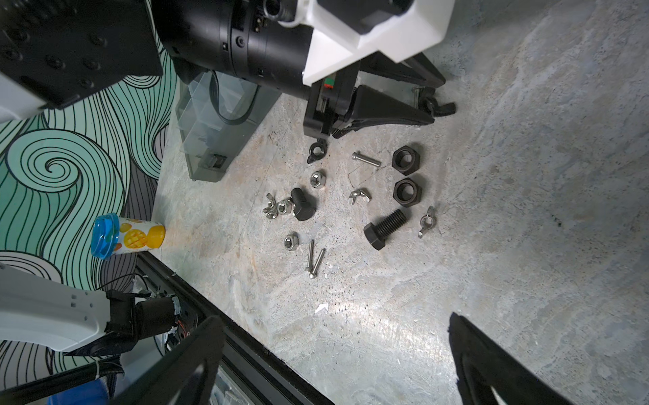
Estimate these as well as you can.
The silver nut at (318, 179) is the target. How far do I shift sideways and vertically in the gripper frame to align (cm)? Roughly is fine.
Left 2 cm / down 2 cm.

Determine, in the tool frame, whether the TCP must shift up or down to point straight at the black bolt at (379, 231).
Down.

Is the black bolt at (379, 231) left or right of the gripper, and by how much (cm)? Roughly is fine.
Right 5 cm.

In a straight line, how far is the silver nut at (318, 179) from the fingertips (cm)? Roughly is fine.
21 cm.

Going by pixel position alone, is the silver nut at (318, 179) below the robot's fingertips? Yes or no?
No.

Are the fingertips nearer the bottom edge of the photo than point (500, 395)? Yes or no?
No.

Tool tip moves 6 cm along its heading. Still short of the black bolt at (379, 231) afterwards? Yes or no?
Yes.

